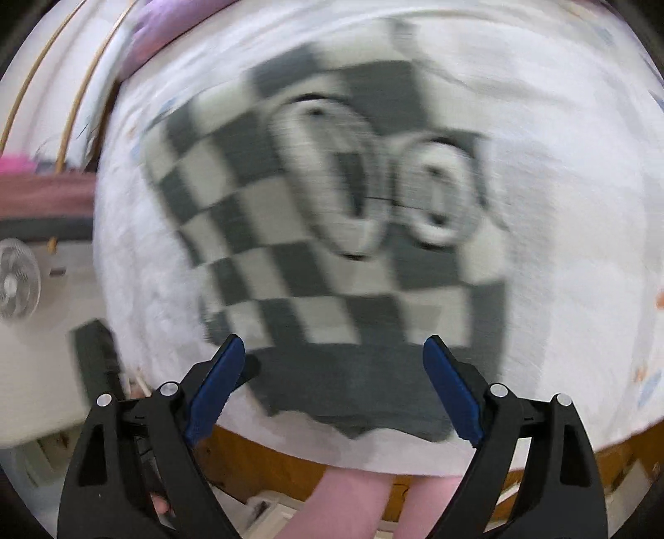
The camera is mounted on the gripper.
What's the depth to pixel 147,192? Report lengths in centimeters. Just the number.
32
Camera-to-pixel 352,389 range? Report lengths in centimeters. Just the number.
22
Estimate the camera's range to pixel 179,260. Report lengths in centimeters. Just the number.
29
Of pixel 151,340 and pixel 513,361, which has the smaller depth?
pixel 513,361
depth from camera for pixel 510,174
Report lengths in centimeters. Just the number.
15
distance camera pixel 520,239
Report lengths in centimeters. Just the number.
15
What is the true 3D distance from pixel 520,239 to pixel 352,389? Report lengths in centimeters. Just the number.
19
